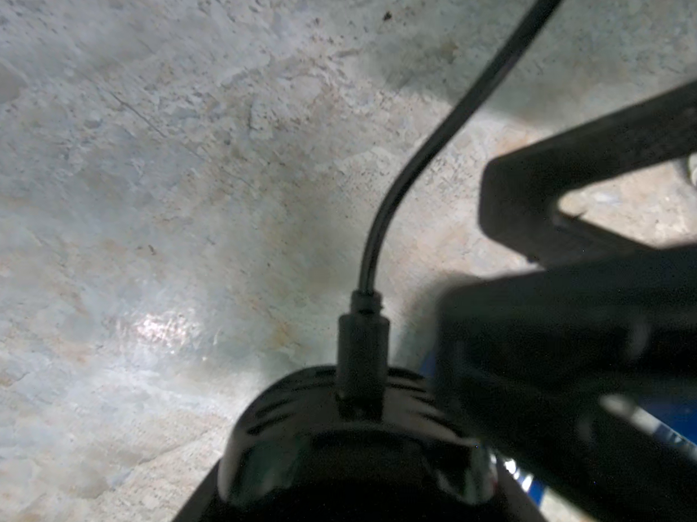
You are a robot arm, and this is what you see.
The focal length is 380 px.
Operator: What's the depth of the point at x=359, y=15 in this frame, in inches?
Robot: About 4.4in.
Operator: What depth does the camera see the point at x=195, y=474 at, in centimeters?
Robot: Roughly 13.8cm.
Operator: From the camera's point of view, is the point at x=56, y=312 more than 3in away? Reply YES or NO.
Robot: YES
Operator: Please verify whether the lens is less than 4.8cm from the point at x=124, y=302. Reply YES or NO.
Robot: NO
